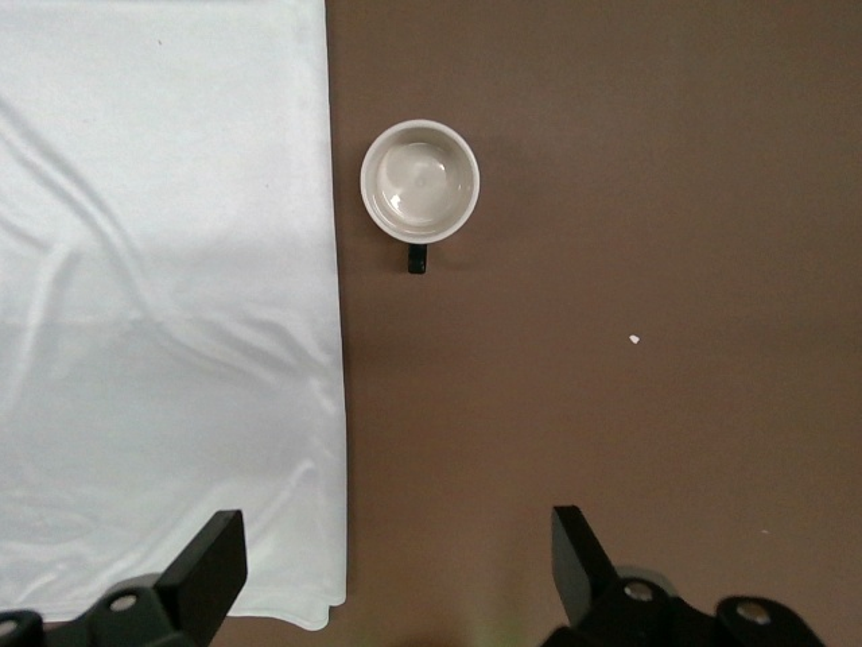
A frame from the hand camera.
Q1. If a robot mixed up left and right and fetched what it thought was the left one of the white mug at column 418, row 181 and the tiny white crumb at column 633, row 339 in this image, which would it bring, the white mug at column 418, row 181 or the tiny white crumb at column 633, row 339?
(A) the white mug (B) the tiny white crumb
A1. (B)

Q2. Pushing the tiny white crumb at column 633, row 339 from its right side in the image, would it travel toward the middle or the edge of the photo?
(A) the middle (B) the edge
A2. (A)

